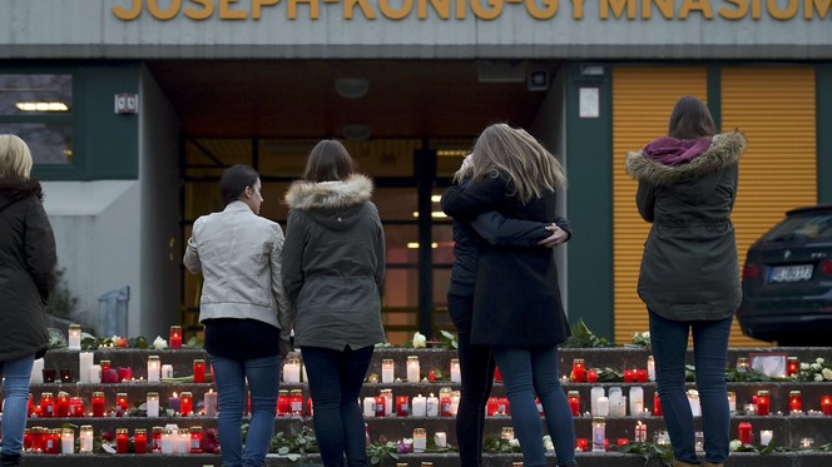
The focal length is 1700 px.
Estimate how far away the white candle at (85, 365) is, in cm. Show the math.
Opposite edges: (86, 350), (85, 384)
Physical size ≈ 22.5 cm
Apparent size = sqrt((86 - 85)^2 + (384 - 350)^2) = 34 px
Depth = focal length * physical size / apparent size = 1700 * 22.5 / 34 = 1125.0 cm
